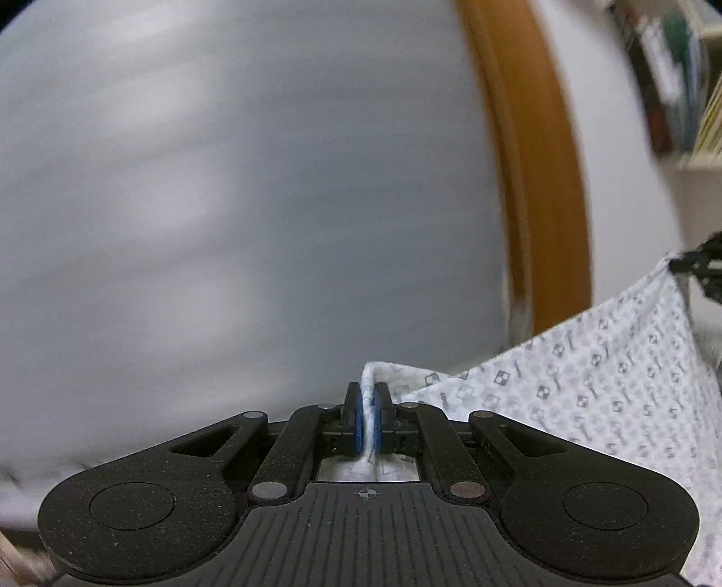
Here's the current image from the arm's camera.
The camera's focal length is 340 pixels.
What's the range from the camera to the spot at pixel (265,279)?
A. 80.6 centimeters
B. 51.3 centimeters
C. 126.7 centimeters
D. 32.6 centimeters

D

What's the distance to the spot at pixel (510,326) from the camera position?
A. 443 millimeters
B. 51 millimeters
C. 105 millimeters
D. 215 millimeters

A

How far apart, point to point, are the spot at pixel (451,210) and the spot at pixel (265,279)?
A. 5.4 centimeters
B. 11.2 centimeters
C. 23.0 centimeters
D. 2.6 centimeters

C

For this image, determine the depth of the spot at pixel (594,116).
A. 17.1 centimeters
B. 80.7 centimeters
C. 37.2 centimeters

C

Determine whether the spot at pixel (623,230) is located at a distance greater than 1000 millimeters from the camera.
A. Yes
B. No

B

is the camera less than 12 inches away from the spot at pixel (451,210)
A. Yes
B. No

B

